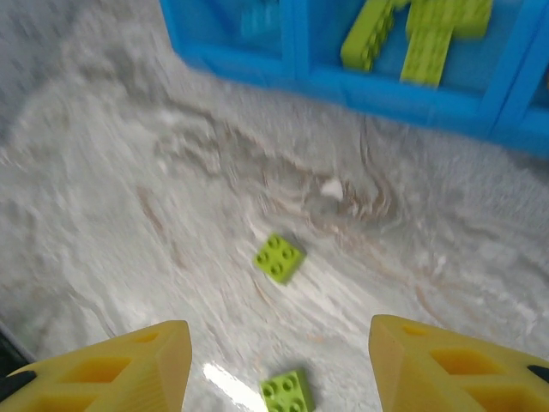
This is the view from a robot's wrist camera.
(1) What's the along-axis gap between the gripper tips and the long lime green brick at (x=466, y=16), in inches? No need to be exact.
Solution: 10 in
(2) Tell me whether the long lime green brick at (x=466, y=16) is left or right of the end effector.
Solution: Right
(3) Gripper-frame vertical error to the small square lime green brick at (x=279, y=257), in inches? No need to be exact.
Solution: 3 in down
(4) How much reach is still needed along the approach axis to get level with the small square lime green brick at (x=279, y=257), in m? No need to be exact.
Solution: 0.16 m
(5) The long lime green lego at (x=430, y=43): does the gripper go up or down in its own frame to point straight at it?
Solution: Up
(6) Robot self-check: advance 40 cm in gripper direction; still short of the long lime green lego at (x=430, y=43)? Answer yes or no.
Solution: No
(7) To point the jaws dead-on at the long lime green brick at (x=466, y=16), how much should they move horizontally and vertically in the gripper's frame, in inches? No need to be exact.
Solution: 6 in right, 4 in up
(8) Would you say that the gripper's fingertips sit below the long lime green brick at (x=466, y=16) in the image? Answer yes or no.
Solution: Yes
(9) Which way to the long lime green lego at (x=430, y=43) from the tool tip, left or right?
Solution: Right
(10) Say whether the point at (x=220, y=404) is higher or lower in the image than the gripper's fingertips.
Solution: Lower
